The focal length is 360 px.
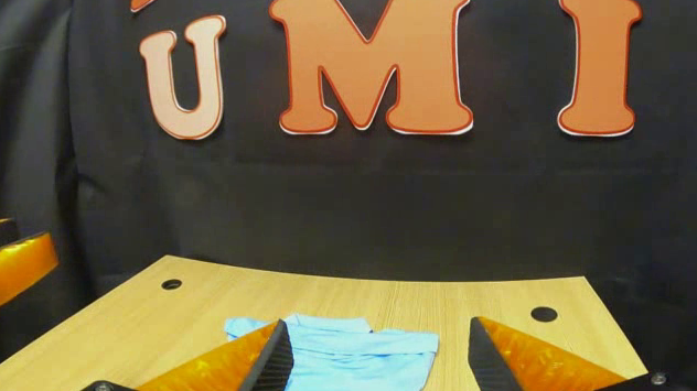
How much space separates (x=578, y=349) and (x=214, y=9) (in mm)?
975

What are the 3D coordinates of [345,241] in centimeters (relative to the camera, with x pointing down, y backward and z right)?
(10.8, -71.8, -0.6)

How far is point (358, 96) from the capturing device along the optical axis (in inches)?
22.95

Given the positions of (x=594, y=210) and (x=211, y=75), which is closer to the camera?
(x=594, y=210)

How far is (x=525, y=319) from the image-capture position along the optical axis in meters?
0.546

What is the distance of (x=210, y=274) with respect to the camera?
783 millimetres

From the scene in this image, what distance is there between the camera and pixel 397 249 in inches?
27.54

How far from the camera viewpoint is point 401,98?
1.866 ft

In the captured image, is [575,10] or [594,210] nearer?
[575,10]

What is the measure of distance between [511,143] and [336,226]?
38.0 cm

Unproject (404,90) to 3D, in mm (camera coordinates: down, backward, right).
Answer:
(-199, -562, 93)

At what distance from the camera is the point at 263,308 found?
650 mm

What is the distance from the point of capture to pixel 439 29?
50.8cm

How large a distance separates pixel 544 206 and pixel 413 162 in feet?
0.887

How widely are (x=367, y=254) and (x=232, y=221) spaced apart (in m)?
0.314

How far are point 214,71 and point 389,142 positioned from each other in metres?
0.387

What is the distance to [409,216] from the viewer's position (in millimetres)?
661

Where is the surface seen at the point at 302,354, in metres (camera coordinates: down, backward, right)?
(0.293, -0.516, -0.077)

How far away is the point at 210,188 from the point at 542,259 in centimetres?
73.2

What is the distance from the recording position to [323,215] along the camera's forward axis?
70.1 centimetres

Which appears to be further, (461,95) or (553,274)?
(553,274)
